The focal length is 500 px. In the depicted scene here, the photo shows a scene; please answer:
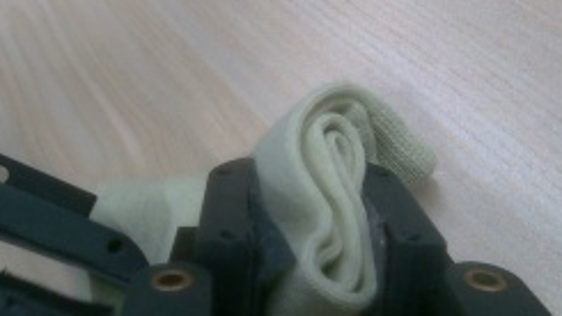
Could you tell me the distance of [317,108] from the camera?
0.092 meters

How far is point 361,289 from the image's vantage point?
0.254 feet

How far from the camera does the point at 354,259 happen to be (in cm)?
7.9

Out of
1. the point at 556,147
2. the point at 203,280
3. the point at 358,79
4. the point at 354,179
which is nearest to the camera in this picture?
the point at 203,280

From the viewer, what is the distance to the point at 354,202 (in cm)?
8.5

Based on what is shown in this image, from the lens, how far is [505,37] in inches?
4.86

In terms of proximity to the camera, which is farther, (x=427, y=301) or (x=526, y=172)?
(x=526, y=172)

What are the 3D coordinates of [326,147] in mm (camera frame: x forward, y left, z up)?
(89, -8, 2)

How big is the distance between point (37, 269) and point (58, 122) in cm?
5.1

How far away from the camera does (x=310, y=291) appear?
0.247 ft

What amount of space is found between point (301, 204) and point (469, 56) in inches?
2.67

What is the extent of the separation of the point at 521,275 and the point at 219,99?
0.090 meters

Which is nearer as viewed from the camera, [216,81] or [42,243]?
[42,243]

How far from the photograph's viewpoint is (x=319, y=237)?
0.079 meters

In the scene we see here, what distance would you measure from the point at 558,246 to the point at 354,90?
5.3 cm

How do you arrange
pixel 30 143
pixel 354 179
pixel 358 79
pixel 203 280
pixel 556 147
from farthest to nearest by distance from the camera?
pixel 30 143
pixel 358 79
pixel 556 147
pixel 354 179
pixel 203 280

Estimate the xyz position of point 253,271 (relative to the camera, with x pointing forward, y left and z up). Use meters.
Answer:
(0.075, 0.004, -0.017)

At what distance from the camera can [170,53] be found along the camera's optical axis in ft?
0.529

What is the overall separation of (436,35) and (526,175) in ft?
0.139

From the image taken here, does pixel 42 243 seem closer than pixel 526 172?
Yes

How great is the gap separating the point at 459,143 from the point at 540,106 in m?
0.019

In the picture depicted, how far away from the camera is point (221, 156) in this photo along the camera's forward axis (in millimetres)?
139

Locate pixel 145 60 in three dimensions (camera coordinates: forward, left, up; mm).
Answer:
(164, 45, 32)
